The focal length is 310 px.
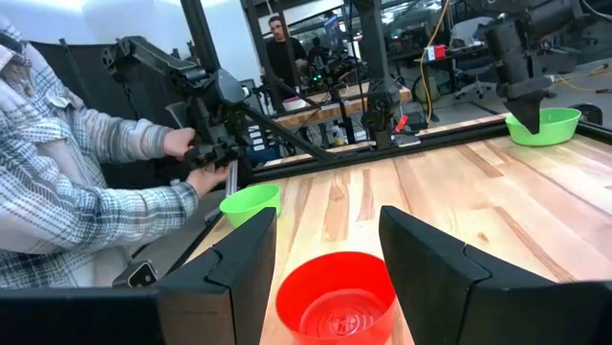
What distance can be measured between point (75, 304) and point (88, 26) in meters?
4.38

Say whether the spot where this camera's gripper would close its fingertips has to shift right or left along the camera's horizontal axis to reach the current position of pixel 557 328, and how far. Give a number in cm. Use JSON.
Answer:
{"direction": "right", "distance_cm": 2.4}

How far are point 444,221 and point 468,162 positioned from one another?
23.1 centimetres

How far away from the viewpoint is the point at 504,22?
1.738ft

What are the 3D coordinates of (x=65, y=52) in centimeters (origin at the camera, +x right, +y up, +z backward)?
(-209.6, 104.6, -268.2)

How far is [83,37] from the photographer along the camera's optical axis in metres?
3.27

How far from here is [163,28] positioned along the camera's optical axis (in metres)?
3.74

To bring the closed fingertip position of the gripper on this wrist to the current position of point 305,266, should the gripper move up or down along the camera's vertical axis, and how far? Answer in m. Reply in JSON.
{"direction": "down", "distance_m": 0.086}

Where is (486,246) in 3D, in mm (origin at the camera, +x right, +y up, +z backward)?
(216, -89, -370)

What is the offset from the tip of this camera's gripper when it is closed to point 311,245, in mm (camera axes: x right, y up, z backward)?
(-2, -93, -366)

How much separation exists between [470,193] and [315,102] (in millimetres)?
1693

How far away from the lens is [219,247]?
7.4cm

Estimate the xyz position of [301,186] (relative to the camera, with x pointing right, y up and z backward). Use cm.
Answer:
(-1.0, -3.2, -72.6)

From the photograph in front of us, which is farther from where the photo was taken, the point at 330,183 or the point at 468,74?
the point at 468,74

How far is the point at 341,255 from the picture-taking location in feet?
1.15

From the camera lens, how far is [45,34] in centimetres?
284.4

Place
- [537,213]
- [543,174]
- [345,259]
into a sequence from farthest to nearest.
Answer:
[543,174] > [537,213] > [345,259]

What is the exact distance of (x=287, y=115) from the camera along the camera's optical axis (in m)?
2.03

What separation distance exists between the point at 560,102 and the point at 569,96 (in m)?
0.28

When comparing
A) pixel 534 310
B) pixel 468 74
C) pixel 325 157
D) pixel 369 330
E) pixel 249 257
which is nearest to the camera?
pixel 534 310

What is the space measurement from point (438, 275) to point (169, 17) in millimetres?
4479

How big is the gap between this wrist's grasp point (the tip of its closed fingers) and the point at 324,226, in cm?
41.7

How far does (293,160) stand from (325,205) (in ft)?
1.03

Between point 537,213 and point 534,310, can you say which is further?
point 537,213

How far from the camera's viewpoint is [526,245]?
1.164ft

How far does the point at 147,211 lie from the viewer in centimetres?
48.7

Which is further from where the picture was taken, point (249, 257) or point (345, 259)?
point (345, 259)
